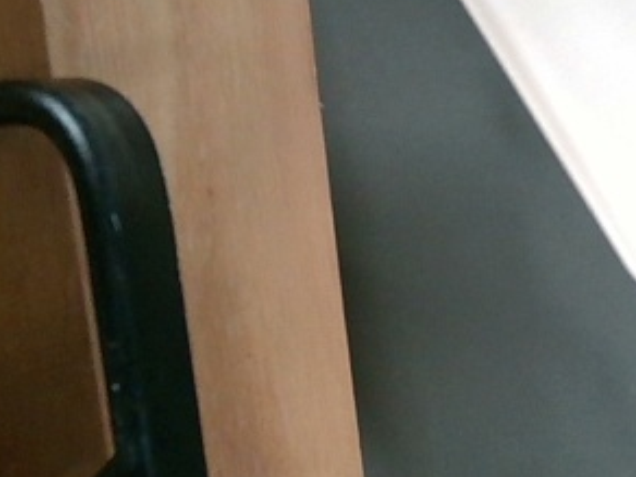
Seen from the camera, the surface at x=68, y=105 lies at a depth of 13.0 centimetres.
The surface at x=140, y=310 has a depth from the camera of 12.8 centimetres.
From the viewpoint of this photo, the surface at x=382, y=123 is 41.8 centimetres away.
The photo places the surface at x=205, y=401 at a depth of 19.3 centimetres.
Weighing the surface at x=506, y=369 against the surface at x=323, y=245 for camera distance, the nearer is the surface at x=323, y=245.
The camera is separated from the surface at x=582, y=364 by 38.7 centimetres.
